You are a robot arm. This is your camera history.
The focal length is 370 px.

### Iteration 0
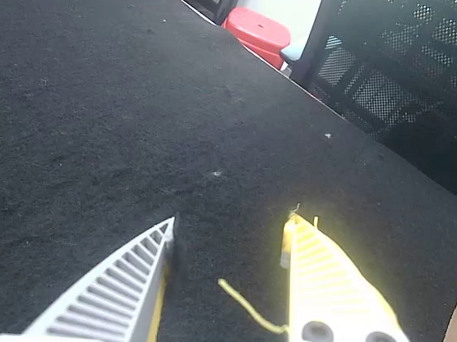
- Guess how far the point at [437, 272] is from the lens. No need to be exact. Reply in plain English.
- Somewhere near 32 cm.
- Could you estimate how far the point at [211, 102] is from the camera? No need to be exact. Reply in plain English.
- It's 35 cm away.
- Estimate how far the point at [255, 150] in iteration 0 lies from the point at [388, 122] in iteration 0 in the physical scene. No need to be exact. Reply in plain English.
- That's roughly 33 cm.

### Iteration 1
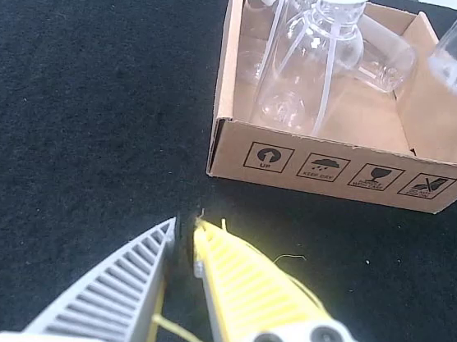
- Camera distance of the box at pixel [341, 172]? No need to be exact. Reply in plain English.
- Roughly 21 cm.
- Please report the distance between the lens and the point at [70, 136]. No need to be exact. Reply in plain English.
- Its depth is about 22 cm.

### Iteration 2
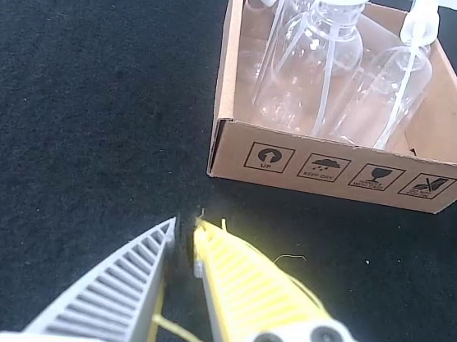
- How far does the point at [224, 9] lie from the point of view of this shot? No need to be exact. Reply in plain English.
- The depth is 32 cm.
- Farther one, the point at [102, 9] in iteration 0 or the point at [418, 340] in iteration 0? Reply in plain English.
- The point at [102, 9] in iteration 0 lies farther out.
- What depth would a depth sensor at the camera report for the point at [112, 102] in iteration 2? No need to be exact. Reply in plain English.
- About 24 cm.
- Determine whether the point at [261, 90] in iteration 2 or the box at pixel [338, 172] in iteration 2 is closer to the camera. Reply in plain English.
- It looks like the box at pixel [338, 172] in iteration 2 is nearer.
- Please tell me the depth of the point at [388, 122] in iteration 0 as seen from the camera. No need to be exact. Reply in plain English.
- The point at [388, 122] in iteration 0 sits about 57 cm away.
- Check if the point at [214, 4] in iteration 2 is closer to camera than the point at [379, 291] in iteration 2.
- no
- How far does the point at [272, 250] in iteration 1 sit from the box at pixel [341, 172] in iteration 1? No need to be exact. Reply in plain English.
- Just about 6 cm.
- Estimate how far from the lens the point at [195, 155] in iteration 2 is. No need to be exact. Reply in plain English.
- The depth is 23 cm.
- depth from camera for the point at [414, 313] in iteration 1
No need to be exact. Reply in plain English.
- That's 21 cm.
